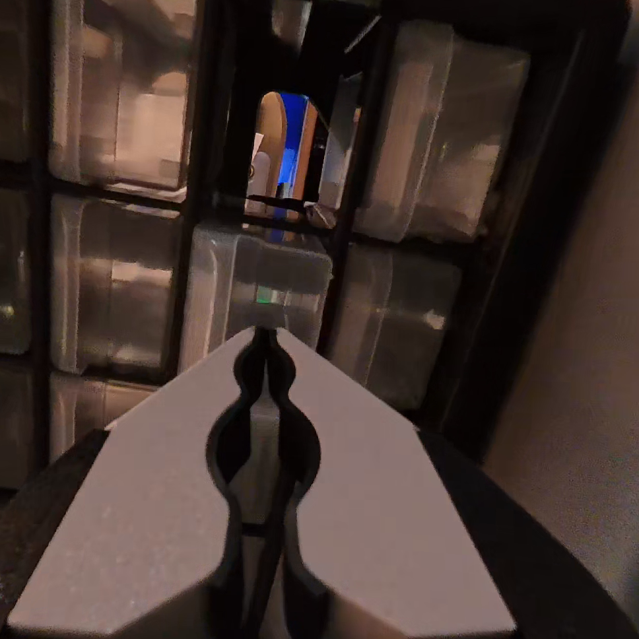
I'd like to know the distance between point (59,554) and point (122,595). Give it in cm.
1.2 cm
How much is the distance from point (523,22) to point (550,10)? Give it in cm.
0.6 cm
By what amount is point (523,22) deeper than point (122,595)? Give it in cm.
8.9 cm
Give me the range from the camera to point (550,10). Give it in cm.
14.9 cm
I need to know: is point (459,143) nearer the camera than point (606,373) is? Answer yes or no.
No
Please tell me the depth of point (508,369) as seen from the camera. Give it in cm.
18.1 cm
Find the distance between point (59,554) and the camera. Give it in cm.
6.6 cm
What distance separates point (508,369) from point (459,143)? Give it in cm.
7.2 cm
